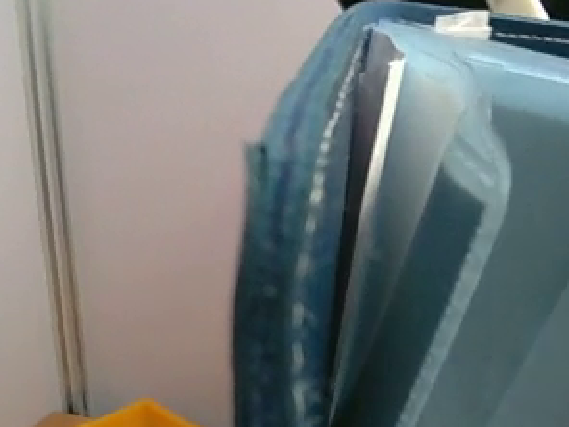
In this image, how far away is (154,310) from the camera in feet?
3.341

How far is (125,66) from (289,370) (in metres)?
0.922

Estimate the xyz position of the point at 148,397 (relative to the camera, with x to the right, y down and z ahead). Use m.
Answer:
(-0.190, 0.258, 1.057)

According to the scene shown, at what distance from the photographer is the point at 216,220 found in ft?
3.120

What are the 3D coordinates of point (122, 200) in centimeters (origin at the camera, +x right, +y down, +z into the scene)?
(-21.4, -1.6, 99.7)

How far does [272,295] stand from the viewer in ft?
0.222

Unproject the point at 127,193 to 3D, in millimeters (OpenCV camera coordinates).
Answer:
(-205, -26, 991)

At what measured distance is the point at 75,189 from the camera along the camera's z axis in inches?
40.15

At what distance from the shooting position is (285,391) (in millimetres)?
68

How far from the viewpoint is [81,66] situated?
0.970m

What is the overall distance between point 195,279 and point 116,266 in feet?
0.397

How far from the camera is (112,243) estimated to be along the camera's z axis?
40.13 inches

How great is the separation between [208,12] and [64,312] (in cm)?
46.6

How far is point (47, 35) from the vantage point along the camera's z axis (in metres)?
0.974

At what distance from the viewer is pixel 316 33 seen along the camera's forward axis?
846 mm
